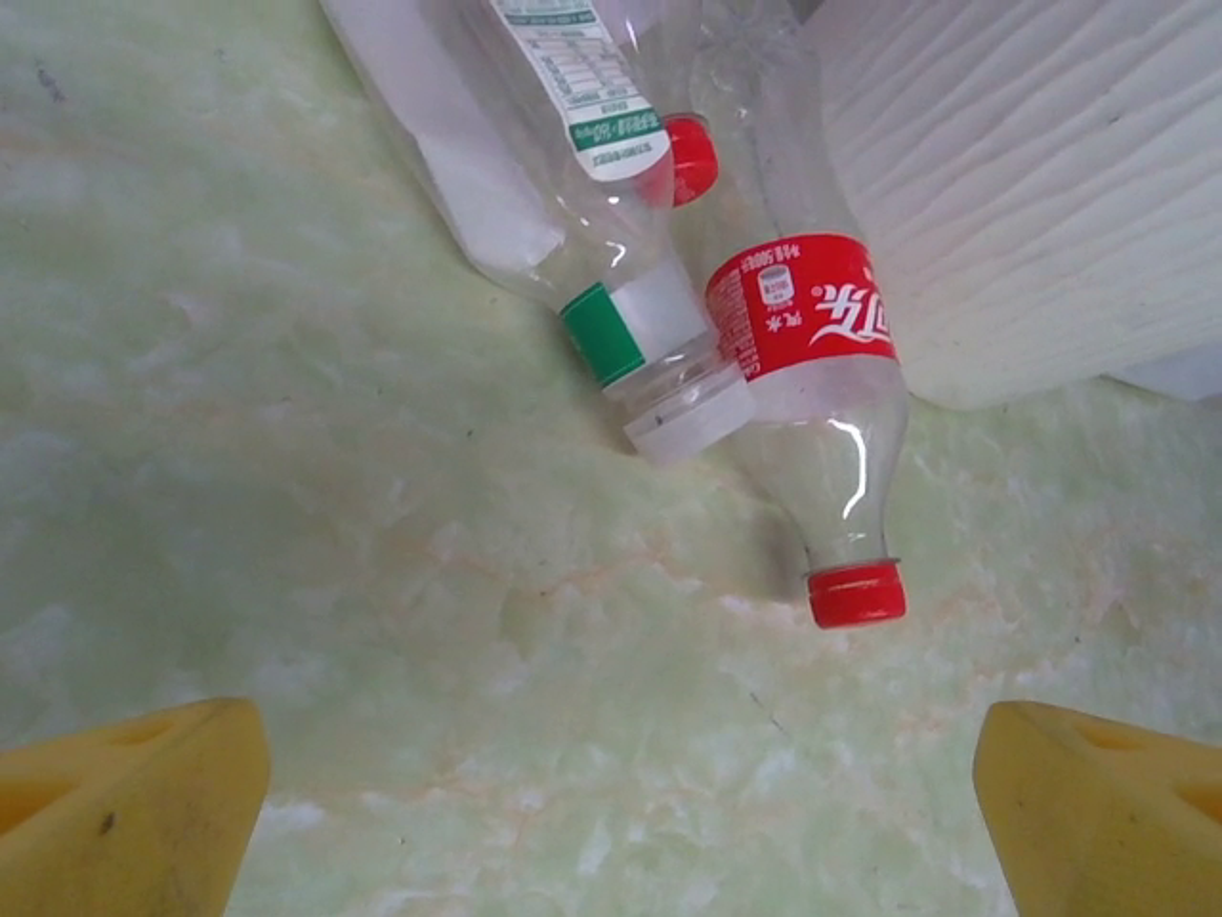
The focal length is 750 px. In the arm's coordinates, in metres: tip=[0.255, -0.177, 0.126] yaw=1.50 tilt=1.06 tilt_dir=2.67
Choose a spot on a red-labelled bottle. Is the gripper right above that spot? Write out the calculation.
Red-labelled bottle: pixel (806, 323)
Going straight down, the gripper lands at: (355, 733)
Gap right in the image ≈ 0.109 m
Gap up in the image ≈ 0.129 m
Image right, in the arm's axes = (cos(yaw), sin(yaw)) = (cos(1.50), sin(1.50)) = (0.071, 0.997)
Image up, in the arm's axes = (-sin(yaw), cos(yaw)) = (-0.997, 0.071)
Move = gap right · image right + gap up · image up = 0.109 · (0.071, 0.997) + 0.129 · (-0.997, 0.071) = (-0.121, 0.118) m
New position = tip + move = (0.255, -0.177) + (-0.121, 0.118) = (0.134, -0.059) m
Distance to move = √((-0.121)² + 0.118²) = 0.169 m
Lined up (within 0.02 m)? 0.169 ≥ 0.02, so no
